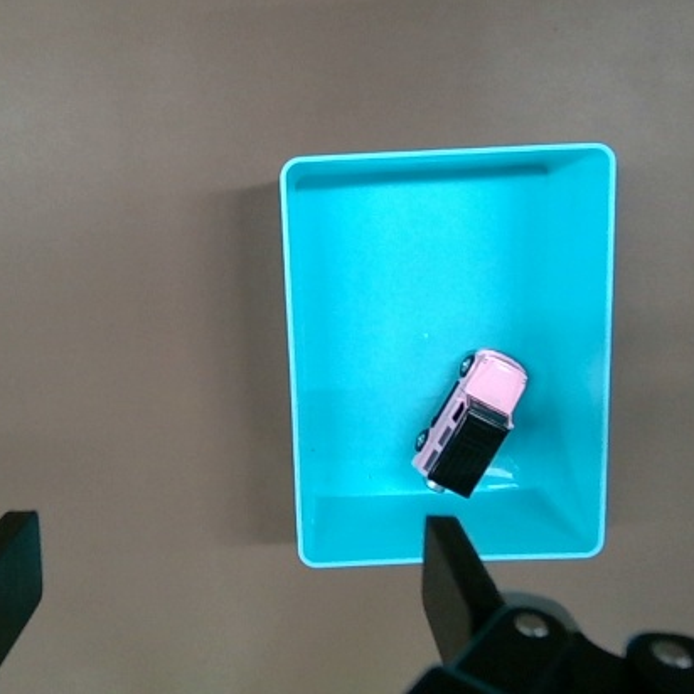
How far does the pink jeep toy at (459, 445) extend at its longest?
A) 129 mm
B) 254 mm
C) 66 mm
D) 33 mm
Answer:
A
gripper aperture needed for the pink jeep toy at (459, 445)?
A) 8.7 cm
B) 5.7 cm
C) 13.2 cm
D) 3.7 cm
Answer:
B
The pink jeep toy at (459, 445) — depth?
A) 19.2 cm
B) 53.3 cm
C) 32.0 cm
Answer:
B
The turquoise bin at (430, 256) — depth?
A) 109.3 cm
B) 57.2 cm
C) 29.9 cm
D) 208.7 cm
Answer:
B
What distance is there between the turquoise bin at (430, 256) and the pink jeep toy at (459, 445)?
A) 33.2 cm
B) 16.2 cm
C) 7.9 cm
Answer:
B
